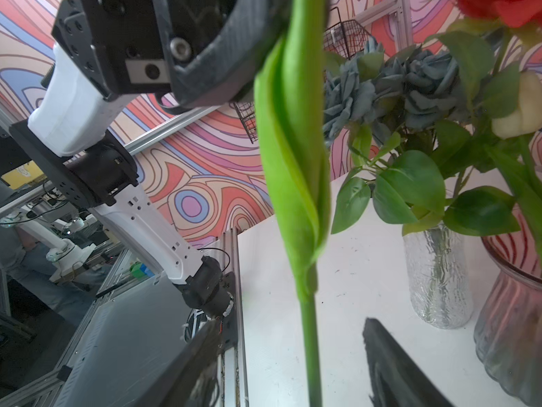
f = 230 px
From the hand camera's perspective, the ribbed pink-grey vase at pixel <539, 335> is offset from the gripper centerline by 5 inches down.
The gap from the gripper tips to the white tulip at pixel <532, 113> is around 9 inches.
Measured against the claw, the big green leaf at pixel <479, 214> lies right.
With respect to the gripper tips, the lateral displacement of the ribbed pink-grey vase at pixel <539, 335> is 9 inches right.
